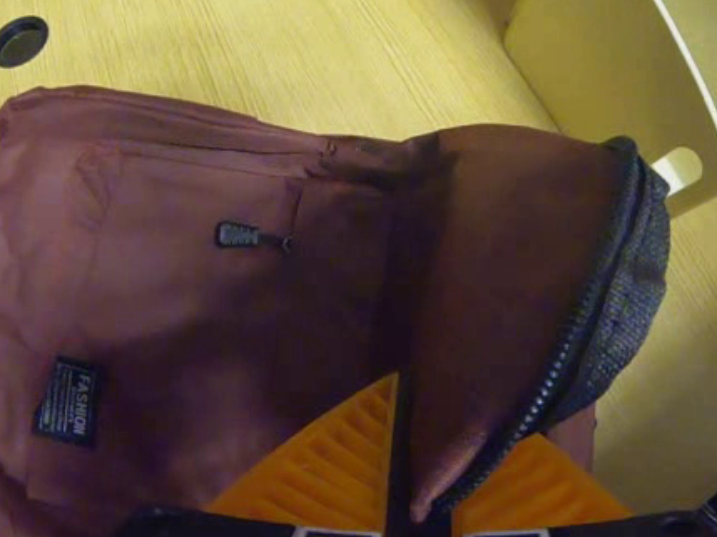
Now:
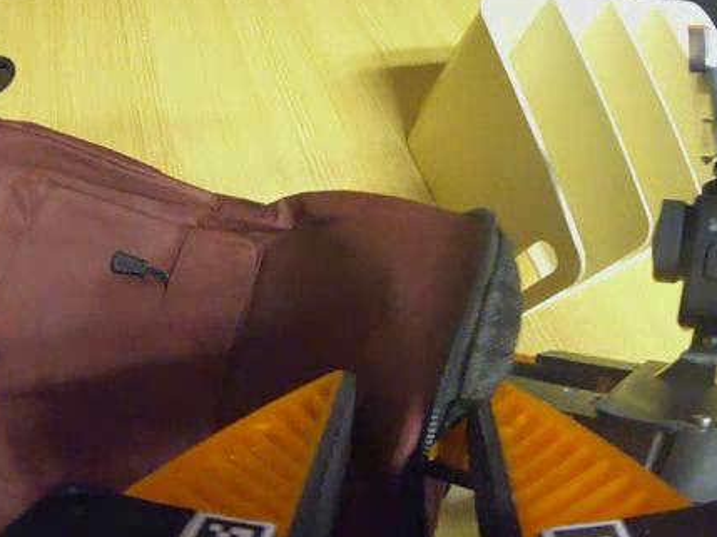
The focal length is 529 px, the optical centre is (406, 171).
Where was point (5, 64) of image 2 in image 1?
[35, 24]
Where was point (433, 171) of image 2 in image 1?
[538, 74]
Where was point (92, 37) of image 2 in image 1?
out of view
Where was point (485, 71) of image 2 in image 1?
out of view
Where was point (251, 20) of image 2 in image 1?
out of view
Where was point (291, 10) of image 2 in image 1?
out of view
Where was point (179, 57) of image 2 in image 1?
out of view
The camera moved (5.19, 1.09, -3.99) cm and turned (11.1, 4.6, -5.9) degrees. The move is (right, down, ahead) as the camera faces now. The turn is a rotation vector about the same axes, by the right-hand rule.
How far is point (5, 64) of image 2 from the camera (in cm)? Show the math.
Match in image 1: (35, 24)
Lens distortion: too large to triangulate
Estimated depth ≈ 37.3 cm
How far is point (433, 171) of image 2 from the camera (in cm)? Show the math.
Match in image 1: (538, 74)
Lens distortion: too large to triangulate
Estimated depth ≈ 45.5 cm
